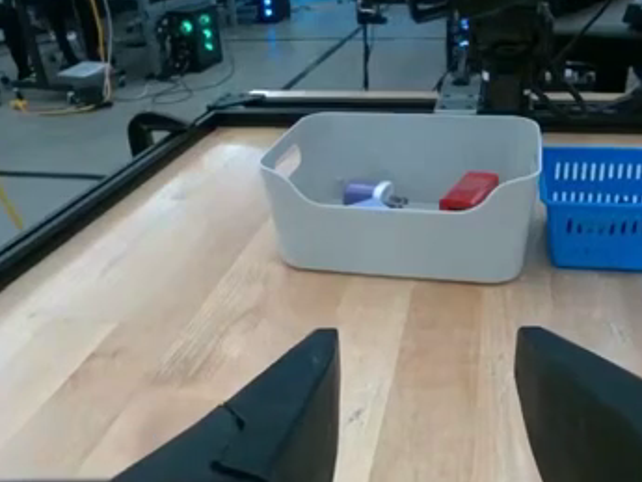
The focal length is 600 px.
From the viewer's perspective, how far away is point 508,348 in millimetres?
347

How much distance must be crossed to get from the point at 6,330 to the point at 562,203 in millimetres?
377

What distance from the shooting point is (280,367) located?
8.8 centimetres

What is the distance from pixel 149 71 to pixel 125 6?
462 millimetres

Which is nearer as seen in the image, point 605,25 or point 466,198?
point 466,198

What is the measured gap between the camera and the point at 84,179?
299.8 cm

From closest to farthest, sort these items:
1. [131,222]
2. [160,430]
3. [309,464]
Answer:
[309,464]
[160,430]
[131,222]

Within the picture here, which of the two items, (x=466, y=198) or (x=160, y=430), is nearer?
(x=160, y=430)

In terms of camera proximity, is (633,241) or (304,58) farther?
(304,58)

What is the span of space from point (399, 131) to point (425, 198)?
0.063 meters

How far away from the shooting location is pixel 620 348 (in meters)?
0.338

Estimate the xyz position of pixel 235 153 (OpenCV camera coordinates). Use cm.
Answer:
(-9.4, -9.8, 68.9)

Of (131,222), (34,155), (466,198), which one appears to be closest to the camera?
(466,198)

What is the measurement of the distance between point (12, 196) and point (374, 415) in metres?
2.951

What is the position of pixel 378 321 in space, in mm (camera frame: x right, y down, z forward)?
(38, 51, 384)

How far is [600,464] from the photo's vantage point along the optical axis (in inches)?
2.84

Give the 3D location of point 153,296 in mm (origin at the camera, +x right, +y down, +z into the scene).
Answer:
(-116, 39, 433)

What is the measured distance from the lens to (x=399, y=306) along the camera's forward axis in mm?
397

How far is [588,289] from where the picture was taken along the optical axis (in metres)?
0.393

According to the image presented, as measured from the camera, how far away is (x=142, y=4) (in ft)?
13.627

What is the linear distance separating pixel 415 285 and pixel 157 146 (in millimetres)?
387

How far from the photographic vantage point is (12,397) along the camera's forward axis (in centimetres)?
35.2
